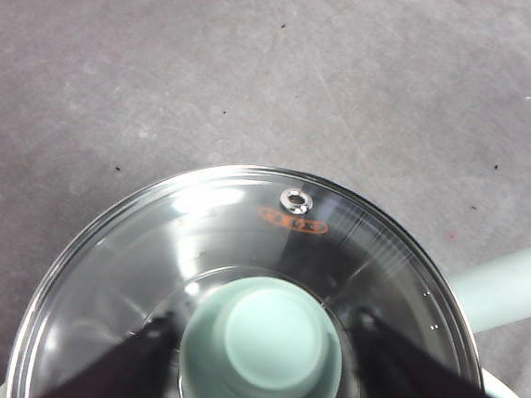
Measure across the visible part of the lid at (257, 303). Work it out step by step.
Actual size ≈ 15.6 cm
Edges: (30, 302), (455, 305)
Apparent size = √((455 - 30)² + (305 - 302)²) = 425 px
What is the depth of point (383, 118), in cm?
38.8
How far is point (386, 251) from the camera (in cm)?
17.4
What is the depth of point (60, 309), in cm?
15.3
